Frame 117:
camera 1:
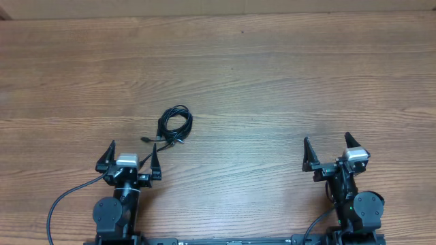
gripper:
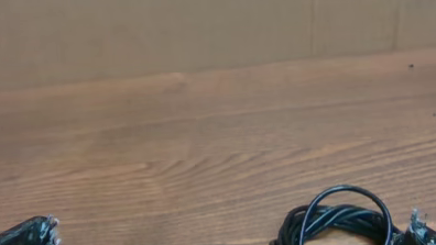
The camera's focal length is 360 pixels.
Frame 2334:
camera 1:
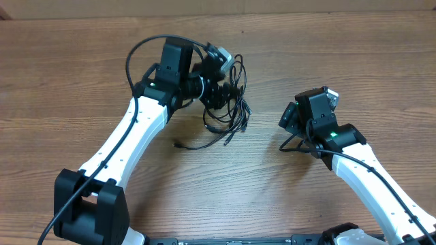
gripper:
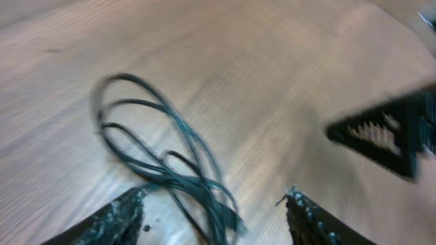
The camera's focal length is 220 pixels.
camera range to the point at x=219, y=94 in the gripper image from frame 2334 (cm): 36.1
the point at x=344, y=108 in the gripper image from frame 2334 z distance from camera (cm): 42.0
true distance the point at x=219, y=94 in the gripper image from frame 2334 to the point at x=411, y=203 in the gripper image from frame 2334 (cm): 36.4
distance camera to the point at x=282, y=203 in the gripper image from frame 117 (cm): 33.4
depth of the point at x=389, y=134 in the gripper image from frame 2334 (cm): 17.5
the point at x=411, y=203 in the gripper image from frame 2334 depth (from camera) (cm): 36.1
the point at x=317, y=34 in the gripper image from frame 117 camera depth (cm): 59.4
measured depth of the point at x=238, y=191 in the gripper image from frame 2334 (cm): 29.6
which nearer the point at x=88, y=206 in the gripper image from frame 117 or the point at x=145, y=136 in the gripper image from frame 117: point at x=88, y=206 in the gripper image from frame 117
